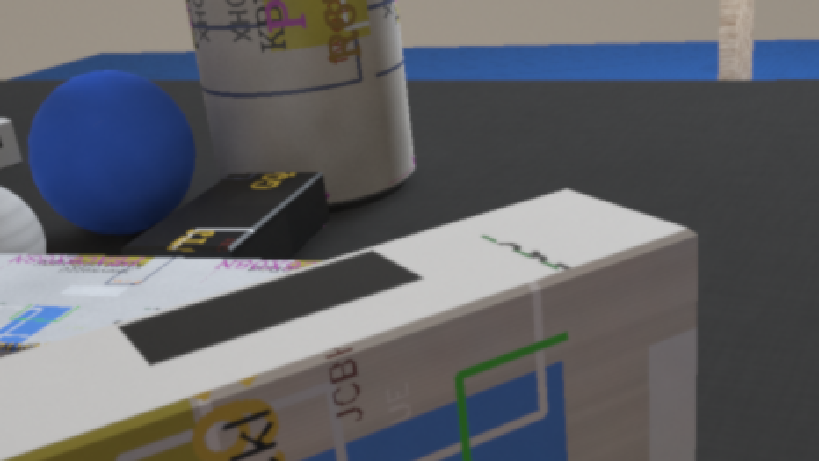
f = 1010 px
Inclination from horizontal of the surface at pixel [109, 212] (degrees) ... 60 deg
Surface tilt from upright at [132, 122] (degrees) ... 29 deg
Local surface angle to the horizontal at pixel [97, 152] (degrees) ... 76 deg
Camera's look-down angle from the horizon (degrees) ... 19 deg
